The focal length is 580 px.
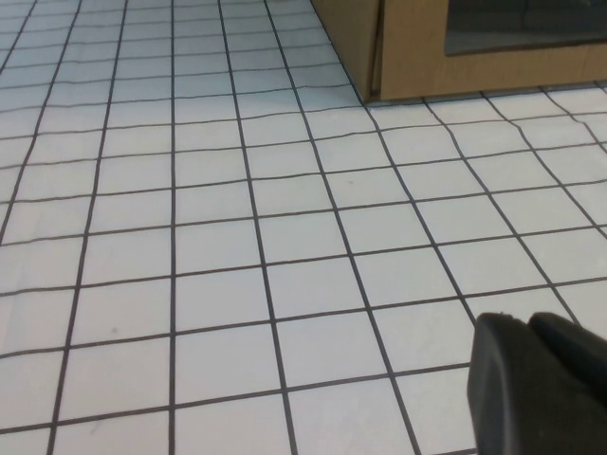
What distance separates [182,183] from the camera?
1.150ft

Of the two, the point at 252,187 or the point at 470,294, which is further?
the point at 252,187

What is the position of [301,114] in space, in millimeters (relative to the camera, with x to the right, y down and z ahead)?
(-3, -85, 410)

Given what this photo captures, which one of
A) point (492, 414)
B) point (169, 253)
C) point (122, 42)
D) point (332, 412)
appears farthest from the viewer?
point (122, 42)

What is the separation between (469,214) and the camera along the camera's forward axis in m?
0.325

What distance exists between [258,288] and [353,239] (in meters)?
0.061

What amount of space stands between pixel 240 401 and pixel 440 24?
275mm

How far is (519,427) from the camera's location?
0.078 m

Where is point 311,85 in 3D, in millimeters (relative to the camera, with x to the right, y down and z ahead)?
(5, -112, 441)

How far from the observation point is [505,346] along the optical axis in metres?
0.100

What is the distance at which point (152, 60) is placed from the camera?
1.565 ft

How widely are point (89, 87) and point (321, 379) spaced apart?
1.026 feet

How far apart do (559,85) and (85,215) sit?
345 mm

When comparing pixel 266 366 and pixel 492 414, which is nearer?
pixel 492 414

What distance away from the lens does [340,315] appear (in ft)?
0.892

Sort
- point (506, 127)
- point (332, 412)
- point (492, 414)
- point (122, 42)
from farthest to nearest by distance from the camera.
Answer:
point (122, 42) > point (506, 127) > point (332, 412) > point (492, 414)

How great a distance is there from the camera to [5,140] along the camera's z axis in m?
0.388

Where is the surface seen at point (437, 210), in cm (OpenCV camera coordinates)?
(7.5, -1.3, 32.8)

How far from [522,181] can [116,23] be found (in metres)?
0.391

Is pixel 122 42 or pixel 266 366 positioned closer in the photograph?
pixel 266 366

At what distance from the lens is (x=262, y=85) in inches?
17.40

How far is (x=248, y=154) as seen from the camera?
374 millimetres

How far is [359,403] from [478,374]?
0.134 m
